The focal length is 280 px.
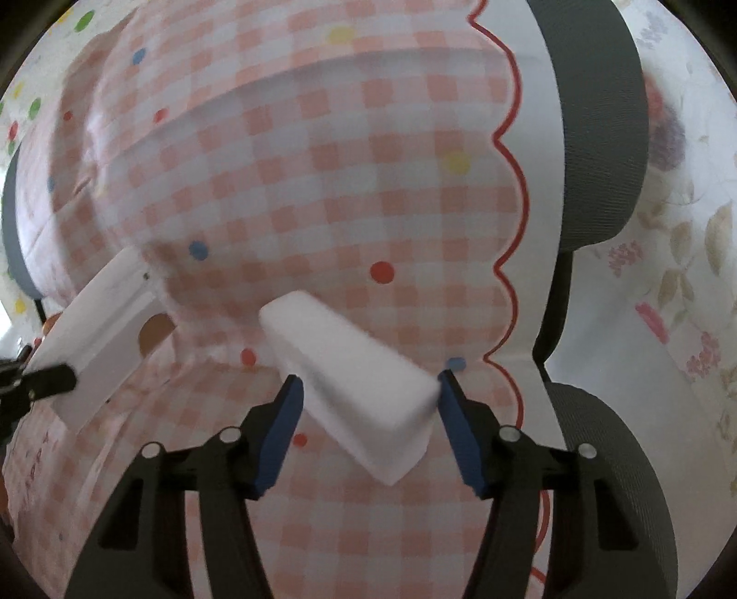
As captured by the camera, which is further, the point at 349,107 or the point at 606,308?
the point at 606,308

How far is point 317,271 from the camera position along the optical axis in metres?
0.165

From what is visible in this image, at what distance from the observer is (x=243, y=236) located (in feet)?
0.499

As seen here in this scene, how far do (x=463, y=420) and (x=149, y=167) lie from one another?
213 millimetres

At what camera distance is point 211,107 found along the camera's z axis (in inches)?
4.18

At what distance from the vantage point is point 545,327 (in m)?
0.175

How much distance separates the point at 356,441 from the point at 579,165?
7.22 inches

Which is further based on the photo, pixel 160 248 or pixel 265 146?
pixel 160 248

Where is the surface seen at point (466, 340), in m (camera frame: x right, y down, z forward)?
(0.066, 0.020, 0.181)

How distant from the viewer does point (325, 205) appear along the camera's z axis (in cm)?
14.1

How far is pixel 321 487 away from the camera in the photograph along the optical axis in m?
0.130

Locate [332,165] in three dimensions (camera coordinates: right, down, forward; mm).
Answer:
(-17, -72, 127)

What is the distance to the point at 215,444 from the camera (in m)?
0.068

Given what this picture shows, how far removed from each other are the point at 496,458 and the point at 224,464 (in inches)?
2.99

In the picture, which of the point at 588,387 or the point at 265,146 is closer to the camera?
the point at 265,146

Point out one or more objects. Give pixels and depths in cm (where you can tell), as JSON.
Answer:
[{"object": "white foam block", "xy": [353, 386], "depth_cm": 10.8}, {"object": "cloth", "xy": [345, 184], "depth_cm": 13.3}, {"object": "white wrapper", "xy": [96, 322]}]

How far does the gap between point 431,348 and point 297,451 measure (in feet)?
0.359

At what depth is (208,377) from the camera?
0.634ft
